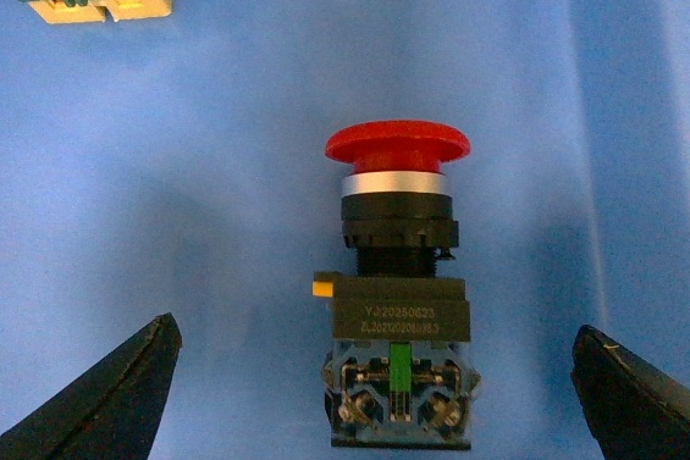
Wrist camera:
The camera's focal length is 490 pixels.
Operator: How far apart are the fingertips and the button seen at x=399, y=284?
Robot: From the end effector fingertips to the button seen at x=399, y=284 it is 13 mm.
